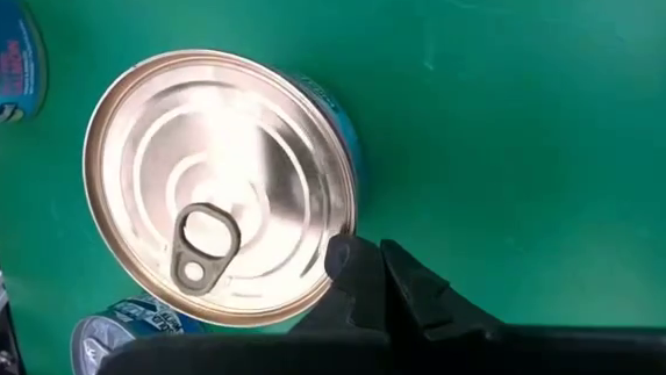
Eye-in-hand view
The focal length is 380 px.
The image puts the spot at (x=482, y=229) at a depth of 133 mm.
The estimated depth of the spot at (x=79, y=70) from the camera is 227 mm.
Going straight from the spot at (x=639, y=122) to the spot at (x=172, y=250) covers 148 mm.
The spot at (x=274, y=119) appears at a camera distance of 111 mm.
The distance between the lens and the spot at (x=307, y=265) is 123 mm.
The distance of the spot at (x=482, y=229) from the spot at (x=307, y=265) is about 63 mm.
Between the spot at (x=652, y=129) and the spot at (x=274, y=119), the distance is 109 mm.
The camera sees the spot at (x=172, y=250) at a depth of 124 mm.
